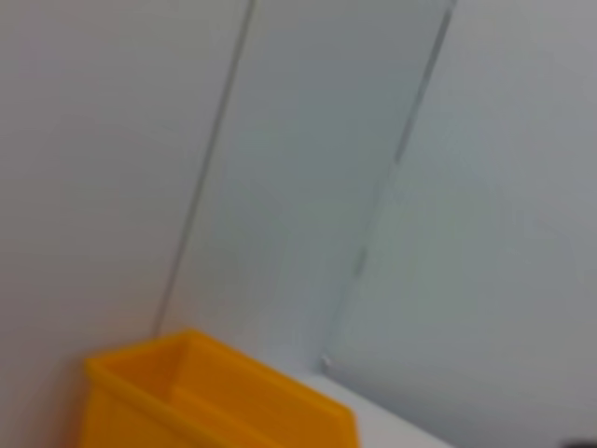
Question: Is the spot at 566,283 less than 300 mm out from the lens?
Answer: no

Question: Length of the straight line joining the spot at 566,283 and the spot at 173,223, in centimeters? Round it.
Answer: My estimate is 52 cm.

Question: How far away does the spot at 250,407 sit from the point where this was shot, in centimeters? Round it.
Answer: I'd estimate 51 cm.

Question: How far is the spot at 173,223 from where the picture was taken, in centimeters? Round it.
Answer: Approximately 51 cm.

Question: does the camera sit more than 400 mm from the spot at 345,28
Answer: yes

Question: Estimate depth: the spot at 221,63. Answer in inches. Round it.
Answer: The depth is 19 in.

